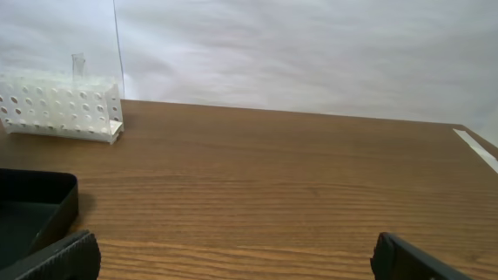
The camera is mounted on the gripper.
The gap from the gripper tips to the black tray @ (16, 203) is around 35.0 cm.
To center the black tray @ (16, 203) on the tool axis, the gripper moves 26.2 cm to the left and 13.0 cm down.
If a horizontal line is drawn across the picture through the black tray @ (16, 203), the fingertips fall below it.
